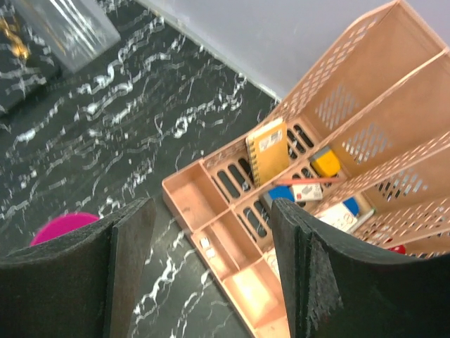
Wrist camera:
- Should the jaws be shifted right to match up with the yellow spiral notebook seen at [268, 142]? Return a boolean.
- true
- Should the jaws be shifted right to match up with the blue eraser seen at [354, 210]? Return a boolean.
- true
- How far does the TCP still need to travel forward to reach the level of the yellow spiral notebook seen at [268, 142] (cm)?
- 24.2 cm
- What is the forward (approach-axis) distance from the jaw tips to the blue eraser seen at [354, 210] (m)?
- 0.172 m
